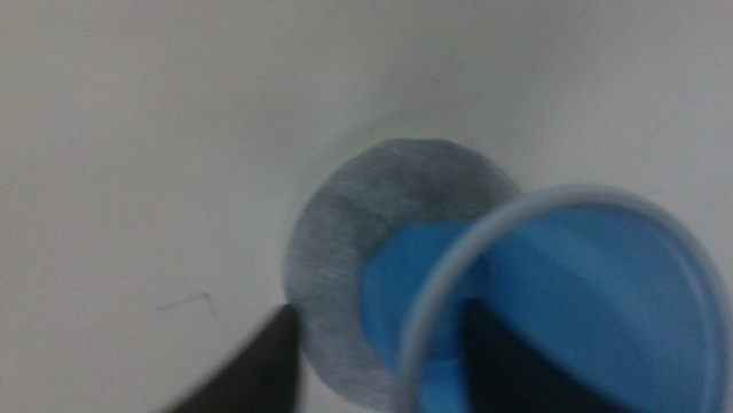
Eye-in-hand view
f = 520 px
Q: What advance is still needed to bring the fingertips level with the grey disc @ [414, 181]? Roughly is fine.
A: about 6 cm
Q: How far is the grey disc @ [414, 181] displaced sideways from the gripper fingers? Roughly is fine.
A: right: 1 cm
Q: Check the wrist cam and decide if the hand goes up or down to aim at the grey disc @ [414, 181].
A: up
